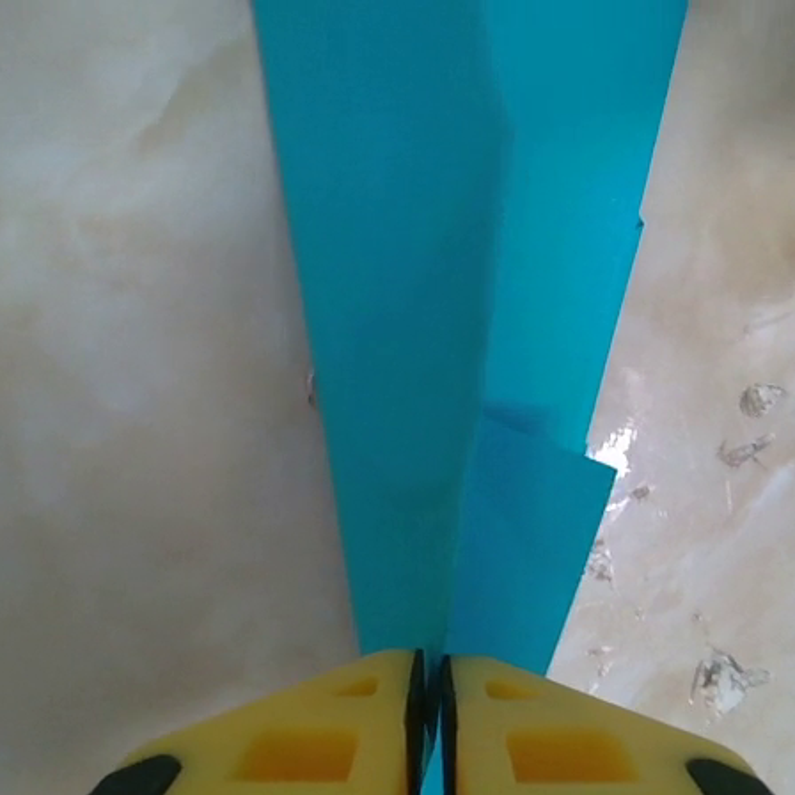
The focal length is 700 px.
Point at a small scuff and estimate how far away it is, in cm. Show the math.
Position in the image: (721, 682)
Opposite edges: (715, 714), (737, 662)
Apparent size = √((737 − 715)² + (714 − 662)²) = 56 px
True size ≈ 1.1 cm
Distance = focal length × true size ÷ apparent size = 700 × 1.1 ÷ 56 = 13.8 cm
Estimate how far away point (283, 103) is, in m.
0.105
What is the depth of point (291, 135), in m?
0.105
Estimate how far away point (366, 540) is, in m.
0.112
